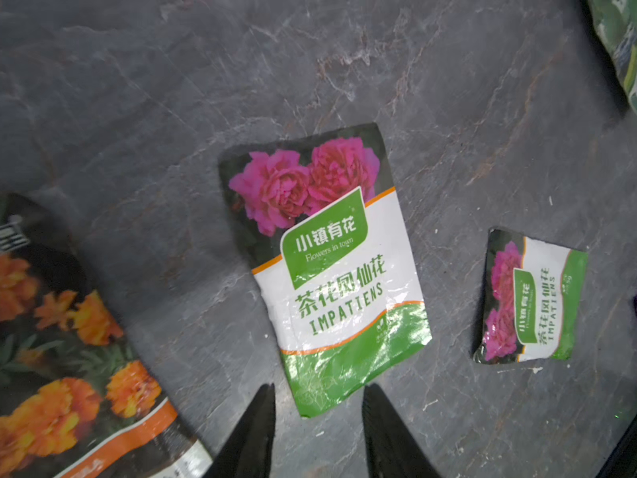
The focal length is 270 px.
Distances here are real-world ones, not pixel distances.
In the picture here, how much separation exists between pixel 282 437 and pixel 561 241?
0.302 meters

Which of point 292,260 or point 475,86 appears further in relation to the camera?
point 475,86

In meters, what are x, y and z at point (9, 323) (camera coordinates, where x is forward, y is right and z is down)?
(0.106, -0.123, 0.032)

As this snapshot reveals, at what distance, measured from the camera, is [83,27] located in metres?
0.114

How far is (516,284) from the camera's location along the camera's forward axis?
22.9cm

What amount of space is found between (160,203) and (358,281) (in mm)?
116

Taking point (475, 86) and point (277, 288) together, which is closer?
point (277, 288)

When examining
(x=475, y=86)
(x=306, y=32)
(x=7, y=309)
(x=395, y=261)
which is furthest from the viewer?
(x=475, y=86)

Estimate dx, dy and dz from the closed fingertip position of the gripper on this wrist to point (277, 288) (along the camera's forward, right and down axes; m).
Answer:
(0.052, -0.022, -0.026)

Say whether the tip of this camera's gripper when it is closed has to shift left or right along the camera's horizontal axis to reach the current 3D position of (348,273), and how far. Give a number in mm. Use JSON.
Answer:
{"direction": "right", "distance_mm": 18}

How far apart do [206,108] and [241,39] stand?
0.039m

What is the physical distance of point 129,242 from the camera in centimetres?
12.3

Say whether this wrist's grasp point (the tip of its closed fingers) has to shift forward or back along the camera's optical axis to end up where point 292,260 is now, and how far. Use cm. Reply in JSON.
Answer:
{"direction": "forward", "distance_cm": 5.5}

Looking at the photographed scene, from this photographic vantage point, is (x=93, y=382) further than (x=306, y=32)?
No

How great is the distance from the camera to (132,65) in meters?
0.121

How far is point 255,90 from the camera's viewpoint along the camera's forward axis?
0.143 metres

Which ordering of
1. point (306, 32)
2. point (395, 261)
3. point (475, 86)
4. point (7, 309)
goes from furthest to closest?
point (475, 86)
point (395, 261)
point (306, 32)
point (7, 309)

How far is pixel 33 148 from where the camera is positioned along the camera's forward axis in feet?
0.358

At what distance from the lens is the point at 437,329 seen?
0.203 m

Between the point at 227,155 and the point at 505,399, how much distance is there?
0.973ft

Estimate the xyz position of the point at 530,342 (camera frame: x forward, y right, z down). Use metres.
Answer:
(0.235, 0.188, 0.086)

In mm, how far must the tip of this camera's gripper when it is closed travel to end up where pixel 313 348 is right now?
63

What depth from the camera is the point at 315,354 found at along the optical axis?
0.518 feet

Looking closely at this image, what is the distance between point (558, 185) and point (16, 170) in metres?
0.381

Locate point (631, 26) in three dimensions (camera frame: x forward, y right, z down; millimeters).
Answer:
(279, 324, -206)

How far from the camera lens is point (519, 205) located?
0.233 metres

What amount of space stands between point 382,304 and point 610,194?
1.026ft
